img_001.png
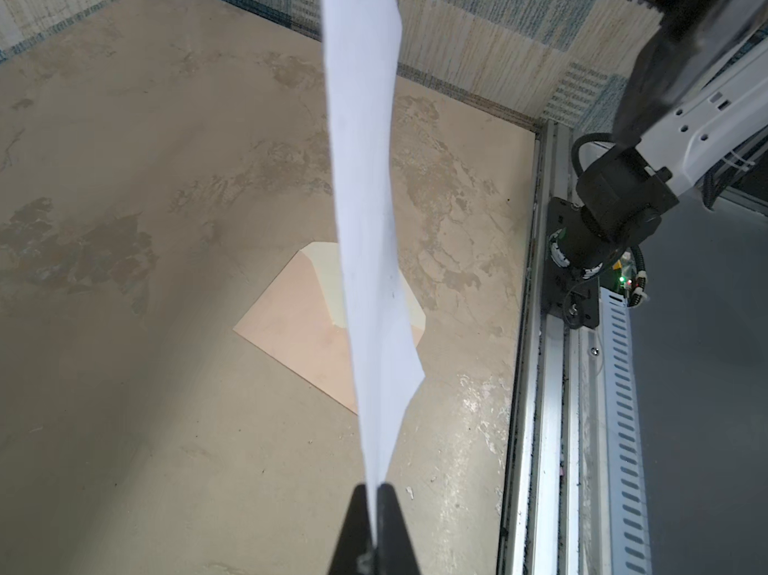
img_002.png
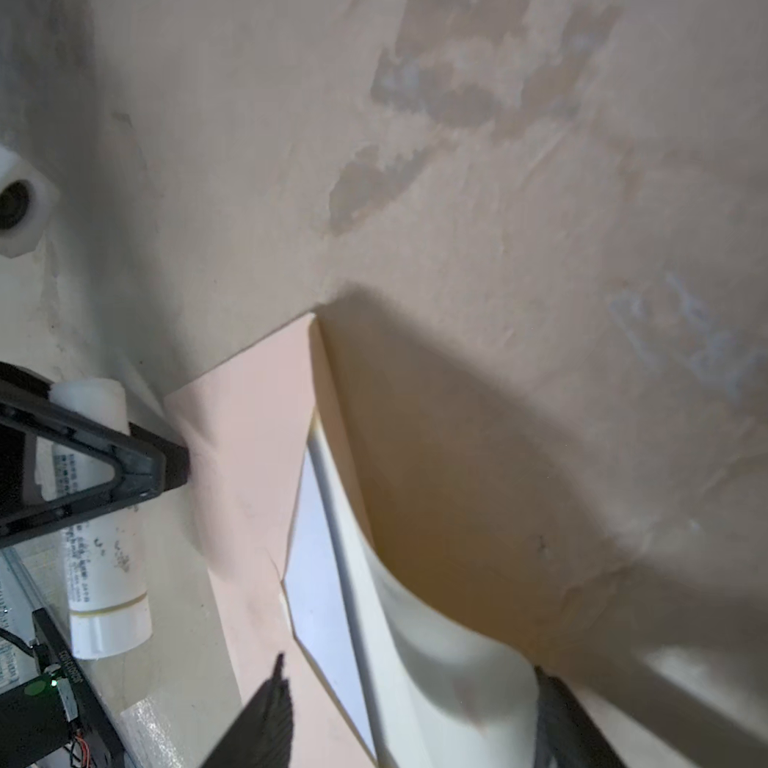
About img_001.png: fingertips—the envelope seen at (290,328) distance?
289 millimetres
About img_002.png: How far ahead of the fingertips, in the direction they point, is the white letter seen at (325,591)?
55 millimetres
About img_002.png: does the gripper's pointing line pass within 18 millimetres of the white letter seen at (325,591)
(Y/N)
N
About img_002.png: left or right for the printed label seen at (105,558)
left
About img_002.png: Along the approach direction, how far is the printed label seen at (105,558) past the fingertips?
75 millimetres
